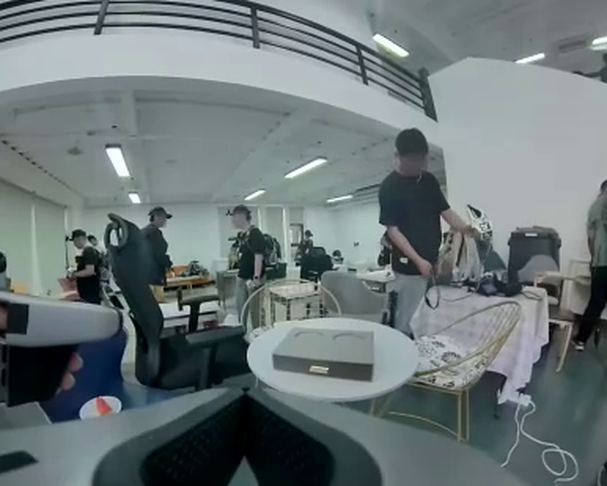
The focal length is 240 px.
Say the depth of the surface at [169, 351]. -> About 0.994 m
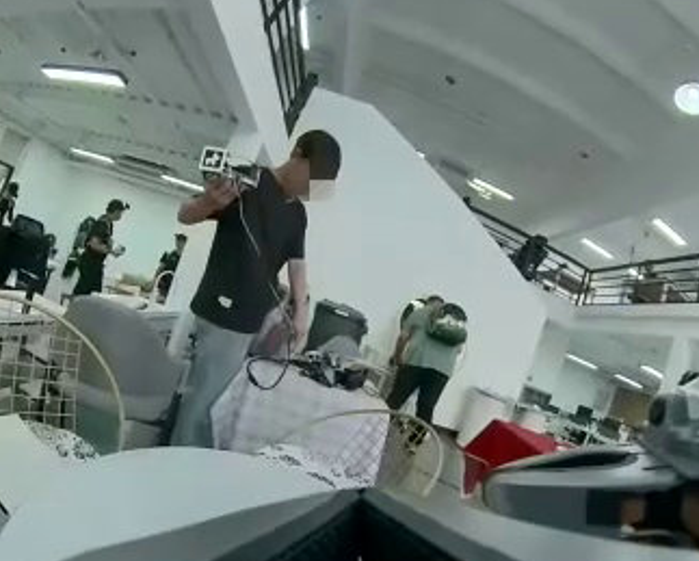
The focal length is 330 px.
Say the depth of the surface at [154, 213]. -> About 5.723 m
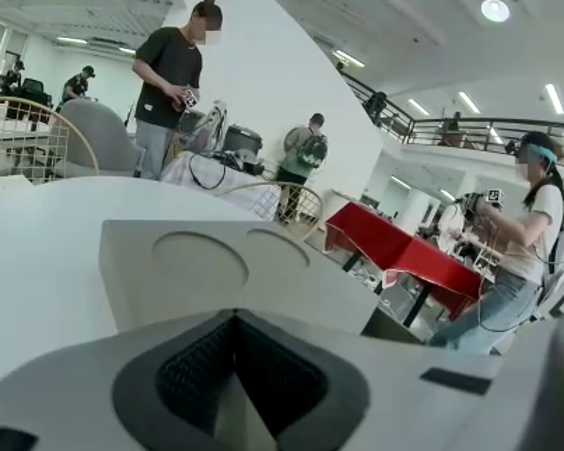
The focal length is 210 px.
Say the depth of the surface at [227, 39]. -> About 2.524 m
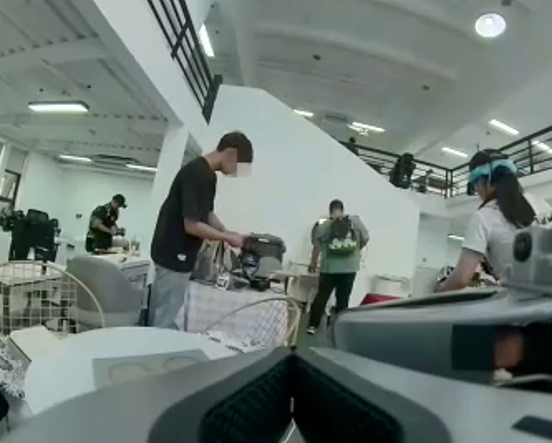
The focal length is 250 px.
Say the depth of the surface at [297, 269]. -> About 3.632 m
